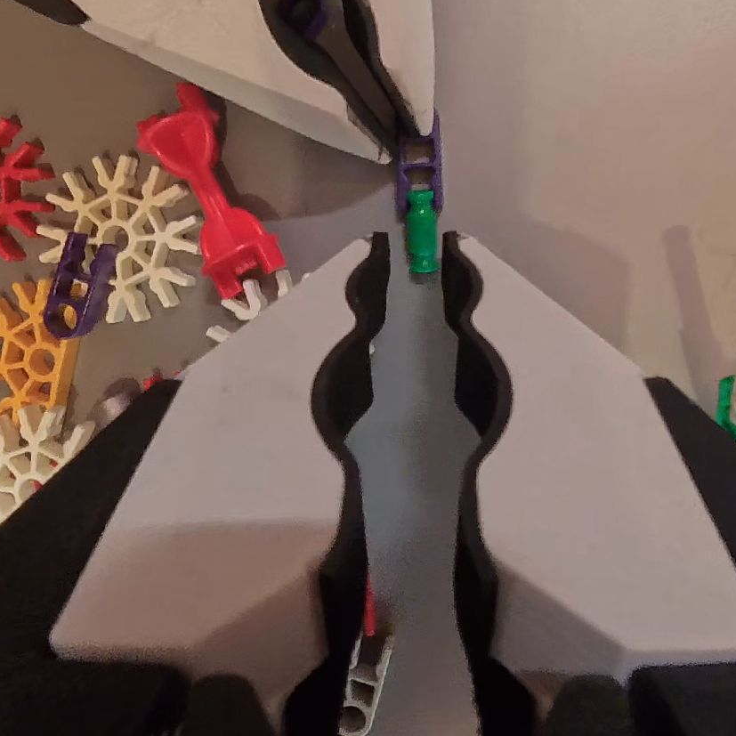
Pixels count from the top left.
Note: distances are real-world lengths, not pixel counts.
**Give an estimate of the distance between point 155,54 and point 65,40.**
Going straight from point 155,54 to point 65,40 covers 66 mm.

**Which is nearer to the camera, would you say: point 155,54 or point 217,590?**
Of point 217,590 and point 155,54, the one nearer the lens is point 217,590.

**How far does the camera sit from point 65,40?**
Point 65,40 appears at a camera distance of 165 mm.

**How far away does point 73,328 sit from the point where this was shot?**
Measured from the camera, point 73,328 is 164 mm away.

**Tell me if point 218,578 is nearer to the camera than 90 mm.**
yes

